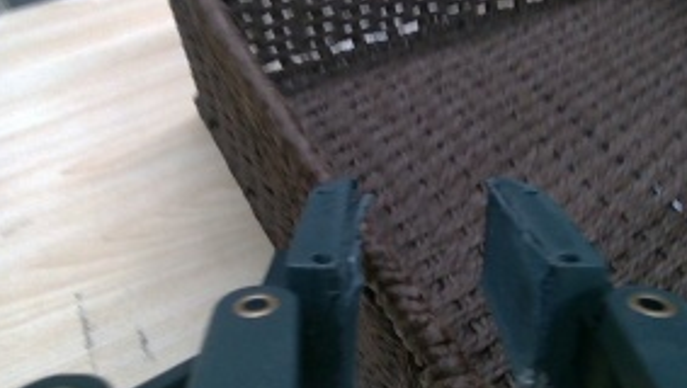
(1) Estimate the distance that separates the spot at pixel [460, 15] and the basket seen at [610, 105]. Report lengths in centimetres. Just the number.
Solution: 11.2
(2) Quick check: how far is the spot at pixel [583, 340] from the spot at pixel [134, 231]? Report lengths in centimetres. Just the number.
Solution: 23.5
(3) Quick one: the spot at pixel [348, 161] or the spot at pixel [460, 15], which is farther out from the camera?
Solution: spot at pixel [460, 15]
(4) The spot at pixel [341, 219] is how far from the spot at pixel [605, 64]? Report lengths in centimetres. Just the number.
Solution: 30.3
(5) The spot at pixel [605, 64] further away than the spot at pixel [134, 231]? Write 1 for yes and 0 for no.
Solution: 1
